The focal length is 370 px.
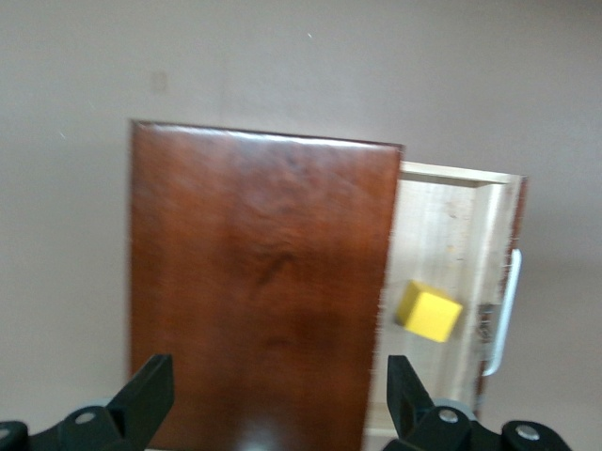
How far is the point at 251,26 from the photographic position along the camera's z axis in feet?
1.690

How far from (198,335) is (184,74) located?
374mm

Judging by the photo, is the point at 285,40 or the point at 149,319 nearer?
the point at 149,319

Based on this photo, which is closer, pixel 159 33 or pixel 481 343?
pixel 481 343

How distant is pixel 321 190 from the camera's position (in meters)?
0.346

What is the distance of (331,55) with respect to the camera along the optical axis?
52.2cm

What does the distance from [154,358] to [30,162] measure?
1.812ft

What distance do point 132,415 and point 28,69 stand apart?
0.606 metres

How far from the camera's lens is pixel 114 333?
0.586 m

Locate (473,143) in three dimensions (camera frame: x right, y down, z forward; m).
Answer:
(0.253, -0.129, 0.542)

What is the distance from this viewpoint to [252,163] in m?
0.341

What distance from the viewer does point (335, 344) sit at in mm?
370

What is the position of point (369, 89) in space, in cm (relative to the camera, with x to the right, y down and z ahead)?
(9.5, -20.4, 53.0)

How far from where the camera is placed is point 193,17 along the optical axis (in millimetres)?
512

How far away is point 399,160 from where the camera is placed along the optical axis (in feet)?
1.123

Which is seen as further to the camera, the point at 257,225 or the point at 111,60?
the point at 111,60

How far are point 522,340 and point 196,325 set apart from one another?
52.4 centimetres
